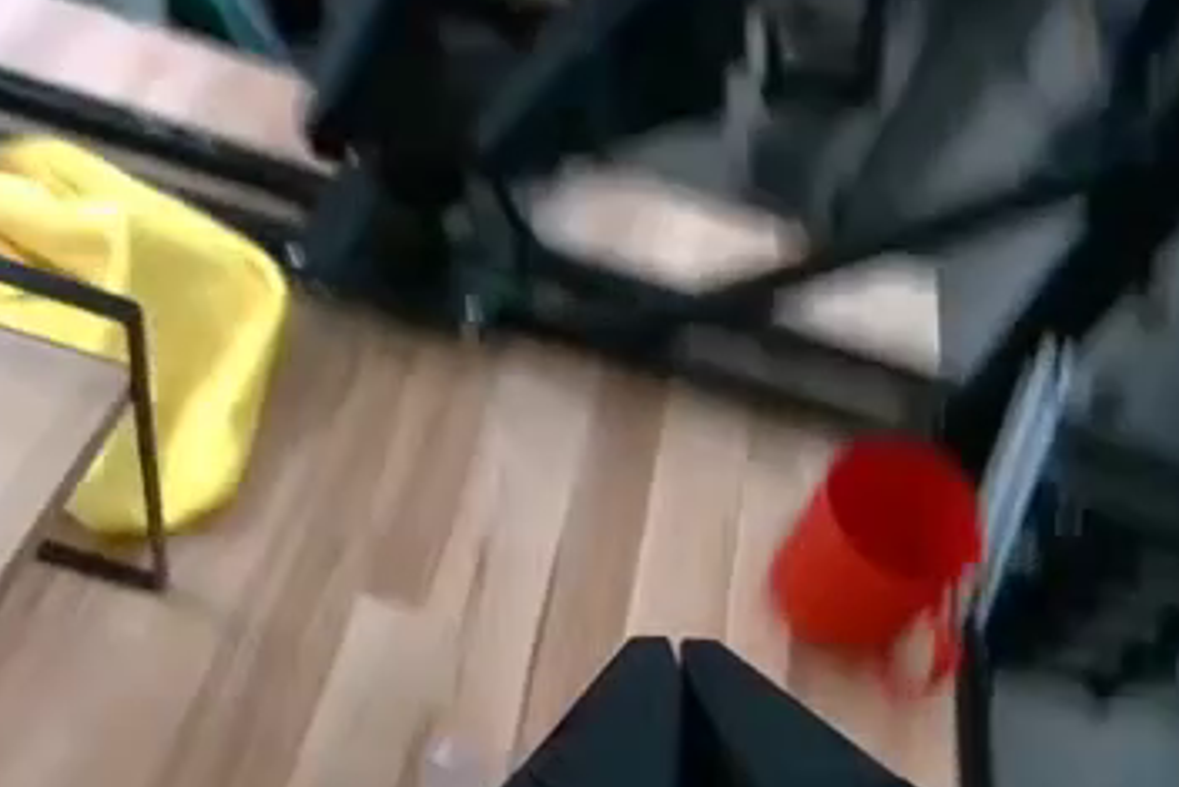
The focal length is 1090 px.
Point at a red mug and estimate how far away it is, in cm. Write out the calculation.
Pixel: (859, 577)
Opposite edges: (849, 651), (931, 446)
Size in the image = sqrt((931 - 849)^2 + (651 - 446)^2) = 221 px
Actual size: about 11.1 cm
Distance from the camera = focal length * actual size / size in the image = 1090 * 11.1 / 221 = 54.7 cm
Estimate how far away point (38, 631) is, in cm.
47.7
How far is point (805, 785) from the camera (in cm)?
7.3
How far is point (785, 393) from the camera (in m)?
0.671
